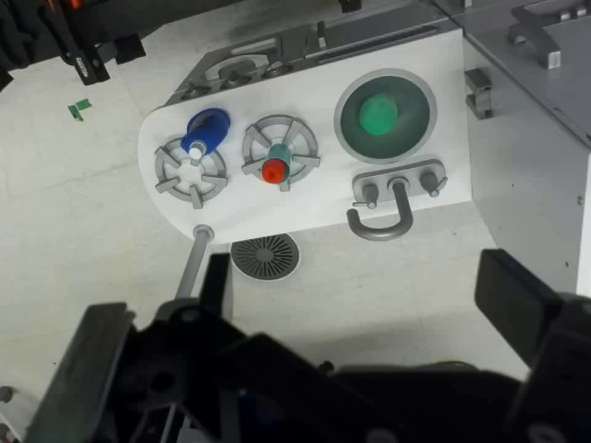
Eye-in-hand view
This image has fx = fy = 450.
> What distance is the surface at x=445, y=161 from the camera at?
Approximately 30.6 inches.
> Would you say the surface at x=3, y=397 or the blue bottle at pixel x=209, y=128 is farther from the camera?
The surface at x=3, y=397.
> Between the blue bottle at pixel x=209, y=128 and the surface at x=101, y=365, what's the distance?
Approximately 24.9 inches.
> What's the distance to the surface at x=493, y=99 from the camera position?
Approximately 22.6 inches.
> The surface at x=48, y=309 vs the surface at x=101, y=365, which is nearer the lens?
The surface at x=101, y=365.
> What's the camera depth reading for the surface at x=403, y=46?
Approximately 26.7 inches.
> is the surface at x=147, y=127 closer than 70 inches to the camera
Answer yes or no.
Yes.
